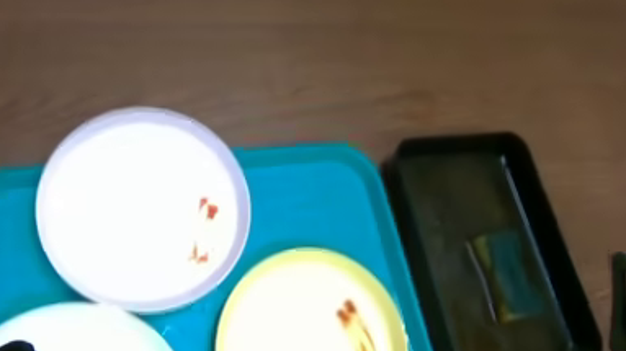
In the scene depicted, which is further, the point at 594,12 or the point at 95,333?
the point at 594,12

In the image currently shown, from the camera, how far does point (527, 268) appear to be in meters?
0.624

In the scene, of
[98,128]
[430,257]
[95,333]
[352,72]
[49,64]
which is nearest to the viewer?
[95,333]

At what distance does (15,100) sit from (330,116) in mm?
326

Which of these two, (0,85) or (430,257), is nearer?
(0,85)

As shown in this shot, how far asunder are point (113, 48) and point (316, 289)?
327mm

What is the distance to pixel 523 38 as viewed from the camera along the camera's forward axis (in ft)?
2.612

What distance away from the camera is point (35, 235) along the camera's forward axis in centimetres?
45.1

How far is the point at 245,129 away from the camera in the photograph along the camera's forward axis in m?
0.570

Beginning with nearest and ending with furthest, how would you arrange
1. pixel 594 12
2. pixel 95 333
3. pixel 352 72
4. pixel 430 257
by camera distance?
1. pixel 95 333
2. pixel 430 257
3. pixel 352 72
4. pixel 594 12

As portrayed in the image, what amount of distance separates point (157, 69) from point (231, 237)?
202 mm

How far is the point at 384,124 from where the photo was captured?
63.8 cm

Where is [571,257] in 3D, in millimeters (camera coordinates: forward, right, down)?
(604, 291, 93)

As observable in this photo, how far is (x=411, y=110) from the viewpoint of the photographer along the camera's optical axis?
66.2 cm

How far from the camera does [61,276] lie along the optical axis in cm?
42.3

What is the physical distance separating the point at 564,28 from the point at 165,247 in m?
0.703

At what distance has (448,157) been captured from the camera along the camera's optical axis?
0.648 meters

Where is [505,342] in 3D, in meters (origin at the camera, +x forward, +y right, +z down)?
(0.575, 0.208, 0.180)

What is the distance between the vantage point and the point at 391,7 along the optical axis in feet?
2.372

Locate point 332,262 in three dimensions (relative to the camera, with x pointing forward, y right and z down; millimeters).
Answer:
(532, 19, 87)

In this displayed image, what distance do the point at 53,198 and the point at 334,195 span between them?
0.276 meters

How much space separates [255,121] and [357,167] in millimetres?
122

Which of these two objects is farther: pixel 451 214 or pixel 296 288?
pixel 451 214
